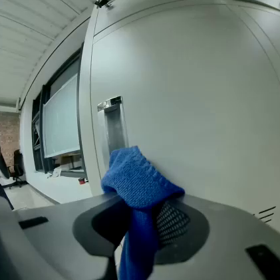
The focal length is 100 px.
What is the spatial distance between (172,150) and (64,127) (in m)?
1.901

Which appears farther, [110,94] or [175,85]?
[110,94]

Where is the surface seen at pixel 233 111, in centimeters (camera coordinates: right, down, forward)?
(9.3, -2.9, 7.6)

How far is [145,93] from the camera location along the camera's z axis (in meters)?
0.112

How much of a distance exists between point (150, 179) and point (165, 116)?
0.215ft

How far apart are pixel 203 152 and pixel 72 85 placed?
2007 millimetres

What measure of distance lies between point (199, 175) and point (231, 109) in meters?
0.076

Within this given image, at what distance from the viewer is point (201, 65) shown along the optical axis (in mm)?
85

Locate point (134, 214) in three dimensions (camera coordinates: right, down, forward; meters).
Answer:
(-0.006, 0.070, 0.081)

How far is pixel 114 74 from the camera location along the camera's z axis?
0.128 metres

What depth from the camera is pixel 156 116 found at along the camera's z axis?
0.353 feet

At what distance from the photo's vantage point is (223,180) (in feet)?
0.268

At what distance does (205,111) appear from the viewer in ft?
0.289

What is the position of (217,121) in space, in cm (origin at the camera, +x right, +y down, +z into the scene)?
(7.6, -1.9, 8.4)

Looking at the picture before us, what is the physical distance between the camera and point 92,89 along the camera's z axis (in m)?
0.145

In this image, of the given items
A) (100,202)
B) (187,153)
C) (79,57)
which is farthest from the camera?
(79,57)

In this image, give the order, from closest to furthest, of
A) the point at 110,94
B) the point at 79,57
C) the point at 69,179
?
the point at 110,94 → the point at 69,179 → the point at 79,57

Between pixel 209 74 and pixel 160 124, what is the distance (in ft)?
0.254

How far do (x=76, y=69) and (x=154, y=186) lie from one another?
2275 millimetres

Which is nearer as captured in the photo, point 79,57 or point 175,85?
point 175,85

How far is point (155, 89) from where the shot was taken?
0.107 metres

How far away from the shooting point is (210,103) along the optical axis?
85mm

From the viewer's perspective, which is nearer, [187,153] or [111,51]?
[187,153]
